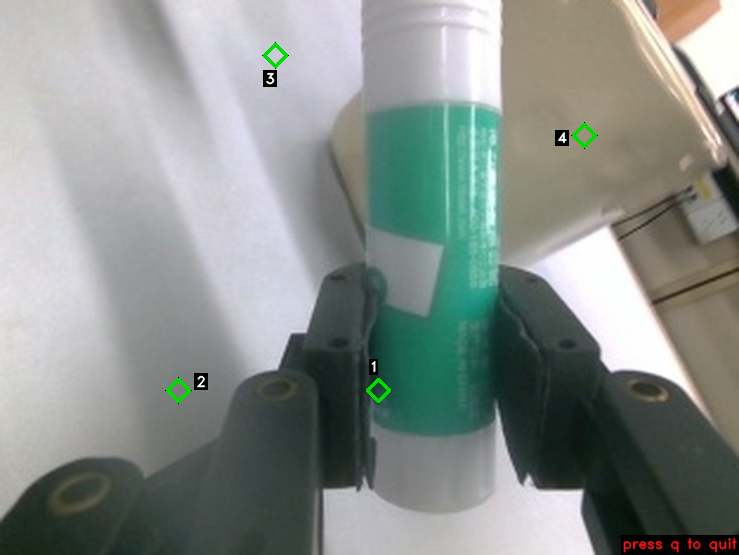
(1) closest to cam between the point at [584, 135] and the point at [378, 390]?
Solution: That would be the point at [378, 390].
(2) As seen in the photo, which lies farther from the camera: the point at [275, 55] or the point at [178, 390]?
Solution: I think the point at [275, 55].
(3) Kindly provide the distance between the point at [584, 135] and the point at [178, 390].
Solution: I'd say 4.7 inches.
